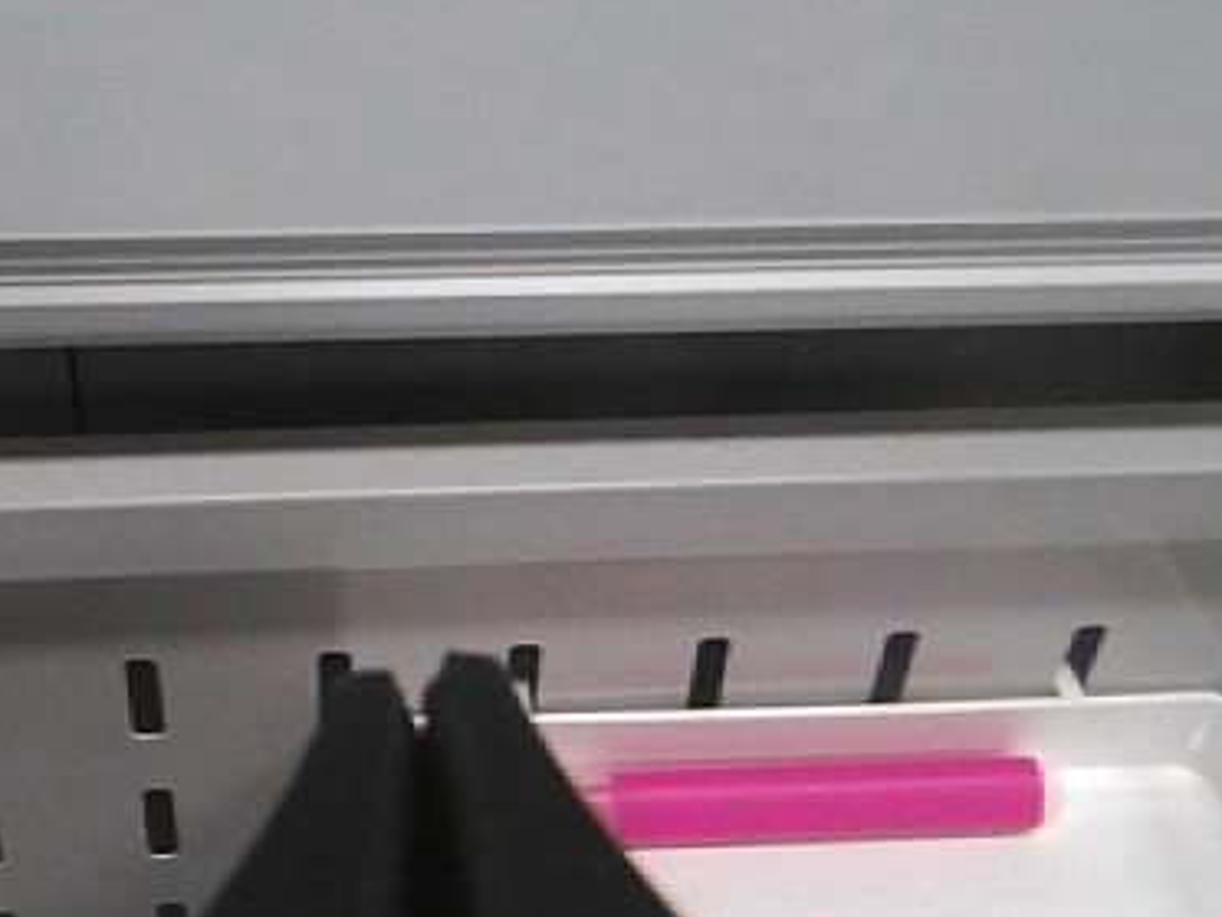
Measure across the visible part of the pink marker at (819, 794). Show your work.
Actual span: about 1.8 cm
Endpoints: (818, 759), (821, 844)
Apparent span = sqrt((821 - 818)^2 + (844 - 759)^2) = 85 px
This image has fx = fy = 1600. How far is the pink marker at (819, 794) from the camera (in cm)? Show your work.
Distance = focal length * actual span / apparent span = 1600 * 1.8 / 85 = 33.9 cm
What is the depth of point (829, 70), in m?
0.259
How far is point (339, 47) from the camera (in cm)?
25.0
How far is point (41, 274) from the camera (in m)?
0.268
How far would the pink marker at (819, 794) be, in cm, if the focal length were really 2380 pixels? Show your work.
Distance = focal length * actual span / apparent span = 2380 * 1.8 / 85 = 50.4 cm
